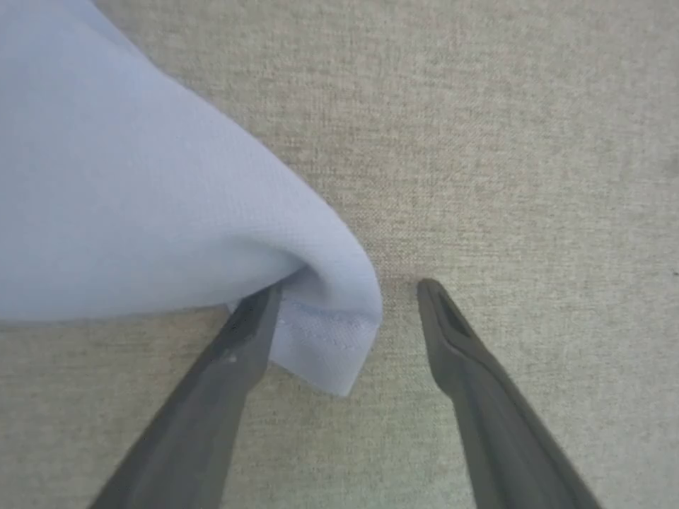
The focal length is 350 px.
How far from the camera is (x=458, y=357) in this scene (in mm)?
78

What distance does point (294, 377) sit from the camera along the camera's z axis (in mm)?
105

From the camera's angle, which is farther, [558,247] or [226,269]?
[558,247]

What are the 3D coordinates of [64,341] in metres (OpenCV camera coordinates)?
(-0.073, 0.023, 0.090)

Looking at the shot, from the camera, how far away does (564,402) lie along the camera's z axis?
12.2cm

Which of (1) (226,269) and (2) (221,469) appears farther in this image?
(1) (226,269)

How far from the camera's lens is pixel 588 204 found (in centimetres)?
11.5

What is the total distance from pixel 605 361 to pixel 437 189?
0.09 metres

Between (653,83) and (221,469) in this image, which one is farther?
(653,83)

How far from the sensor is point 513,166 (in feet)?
0.36

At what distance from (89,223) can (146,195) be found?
0.01 meters

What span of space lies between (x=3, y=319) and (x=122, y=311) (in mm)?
30

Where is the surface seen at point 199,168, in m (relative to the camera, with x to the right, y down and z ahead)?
(-0.033, -0.020, 0.082)

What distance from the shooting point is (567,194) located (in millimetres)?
113

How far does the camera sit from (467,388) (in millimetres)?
73

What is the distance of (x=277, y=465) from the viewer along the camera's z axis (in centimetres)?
10.5

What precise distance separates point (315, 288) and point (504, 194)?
2.59 inches
